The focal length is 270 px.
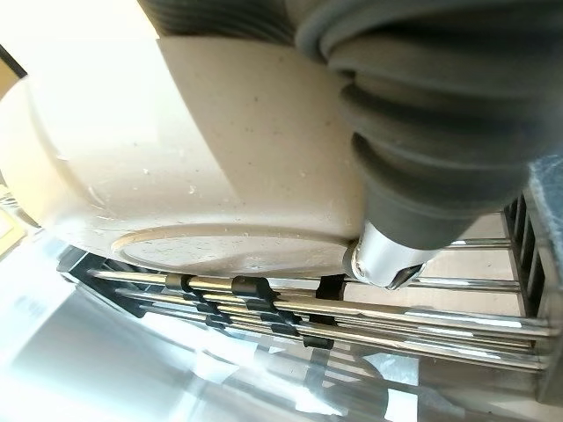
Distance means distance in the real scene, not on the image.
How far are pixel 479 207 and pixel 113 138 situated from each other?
0.106 metres

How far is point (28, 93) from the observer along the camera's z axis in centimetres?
8.2

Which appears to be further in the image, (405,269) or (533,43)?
(405,269)

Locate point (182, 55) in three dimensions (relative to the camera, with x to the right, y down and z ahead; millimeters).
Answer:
(-26, -42, 69)

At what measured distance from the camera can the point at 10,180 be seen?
11.1 cm

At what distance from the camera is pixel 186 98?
7.5 cm

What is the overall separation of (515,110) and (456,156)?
0.012 metres

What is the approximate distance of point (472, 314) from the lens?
145mm

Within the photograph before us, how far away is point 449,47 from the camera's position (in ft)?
0.145

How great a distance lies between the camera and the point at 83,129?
0.087 metres

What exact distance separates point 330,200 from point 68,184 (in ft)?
0.317

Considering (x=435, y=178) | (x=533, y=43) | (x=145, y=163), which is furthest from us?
(x=145, y=163)

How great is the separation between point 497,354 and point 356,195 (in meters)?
0.144

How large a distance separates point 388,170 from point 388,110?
0.054 feet

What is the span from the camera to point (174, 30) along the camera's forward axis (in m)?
0.067

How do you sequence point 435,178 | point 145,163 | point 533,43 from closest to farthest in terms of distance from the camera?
point 533,43 < point 435,178 < point 145,163

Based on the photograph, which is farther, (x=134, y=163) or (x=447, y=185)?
(x=134, y=163)

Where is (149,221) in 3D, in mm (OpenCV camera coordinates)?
(-57, -2, 114)

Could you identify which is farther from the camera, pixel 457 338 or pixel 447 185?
pixel 457 338

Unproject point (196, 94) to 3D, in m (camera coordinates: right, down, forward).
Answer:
(-0.024, -0.035, 0.074)

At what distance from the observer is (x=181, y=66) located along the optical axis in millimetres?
70

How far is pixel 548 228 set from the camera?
0.135 m

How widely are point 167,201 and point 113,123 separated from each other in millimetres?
30
